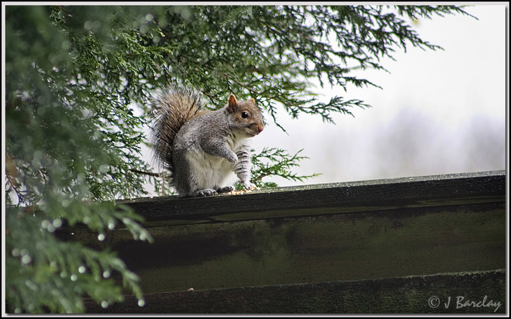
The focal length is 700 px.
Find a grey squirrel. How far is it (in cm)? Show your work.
Location: (203, 140)
Endpoints: (150, 101), (253, 185)
Size in pixels = √((253 − 150)² + (185 − 101)²) = 133 px
Physical size ≈ 23.5 cm
Depth = focal length × physical size ÷ size in pixels = 700 × 23.5 ÷ 133 = 123.7 cm
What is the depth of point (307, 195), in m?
1.083
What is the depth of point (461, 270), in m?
1.085
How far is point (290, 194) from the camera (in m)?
1.082
